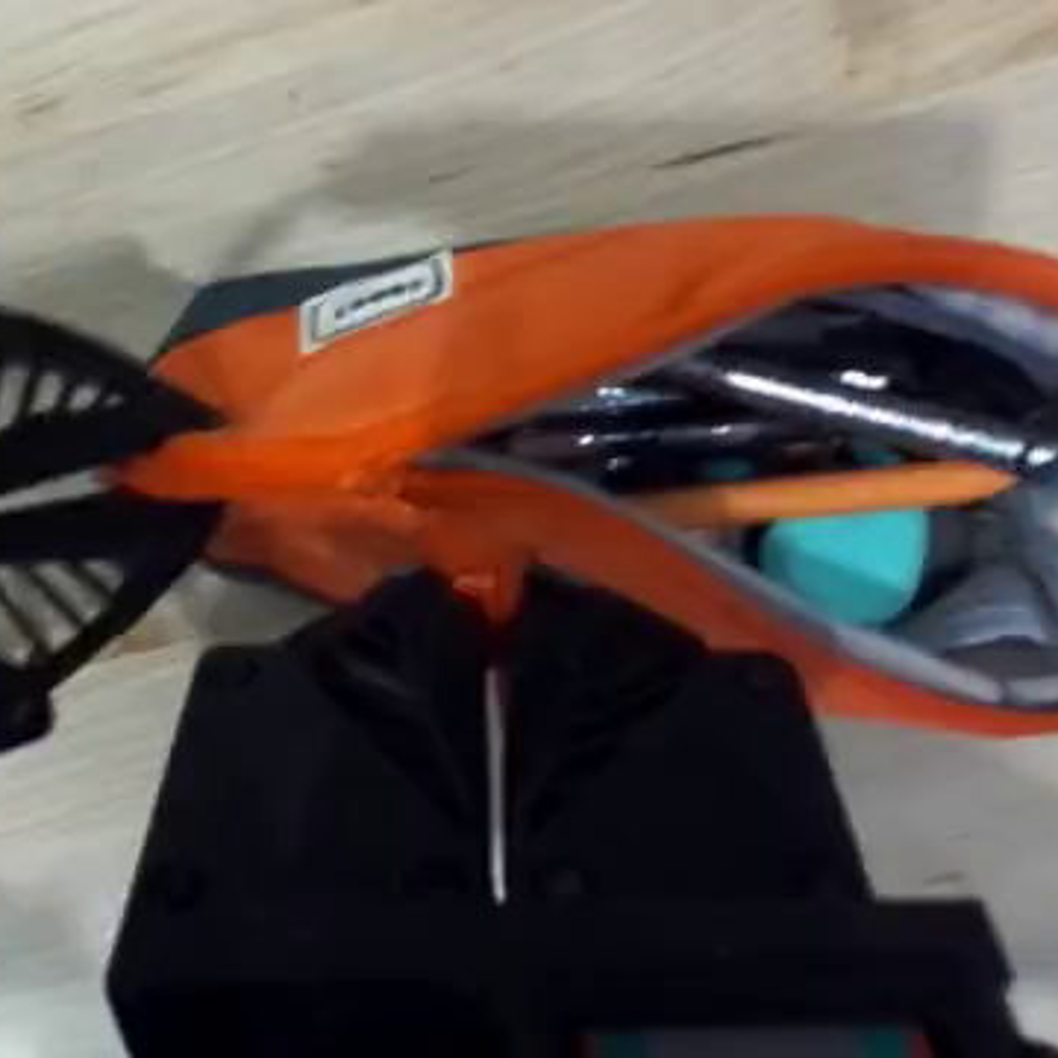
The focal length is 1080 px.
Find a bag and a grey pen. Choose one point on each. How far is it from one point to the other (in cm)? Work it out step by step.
Bag: pixel (380, 371), depth ~ 20.8 cm
Grey pen: pixel (956, 436), depth ~ 23.4 cm
Difference across the image ~ 12.3 cm
Depth difference = 23.4 - 20.8 = 2.6 cm
Total distance = sqrt(difference across the image**2 + depth difference**2) = sqrt(12.3**2 + 2.6**2) = 12.6 cm
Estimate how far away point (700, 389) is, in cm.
24.3
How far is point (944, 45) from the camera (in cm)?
26.8
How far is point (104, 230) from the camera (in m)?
0.282
